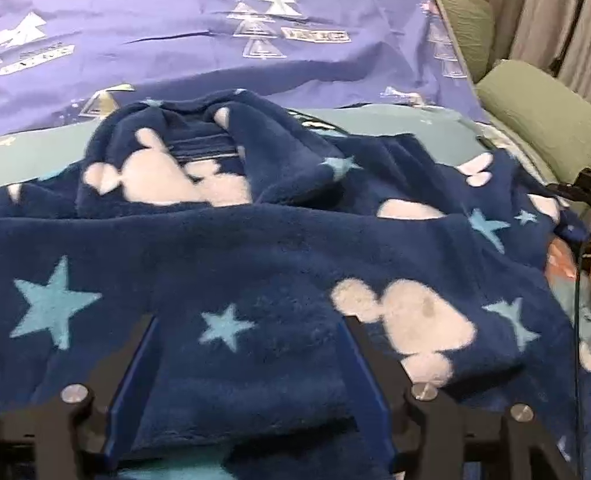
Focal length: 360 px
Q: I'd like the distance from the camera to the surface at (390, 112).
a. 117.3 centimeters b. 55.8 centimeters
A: b.
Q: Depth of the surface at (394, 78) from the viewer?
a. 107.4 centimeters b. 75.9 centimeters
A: b.
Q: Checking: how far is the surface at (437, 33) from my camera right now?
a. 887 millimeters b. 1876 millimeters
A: a.
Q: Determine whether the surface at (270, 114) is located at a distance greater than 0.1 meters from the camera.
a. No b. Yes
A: b.
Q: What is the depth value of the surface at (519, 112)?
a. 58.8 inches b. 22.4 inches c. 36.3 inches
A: c.
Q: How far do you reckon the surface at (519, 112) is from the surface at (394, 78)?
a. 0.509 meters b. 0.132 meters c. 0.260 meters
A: a.
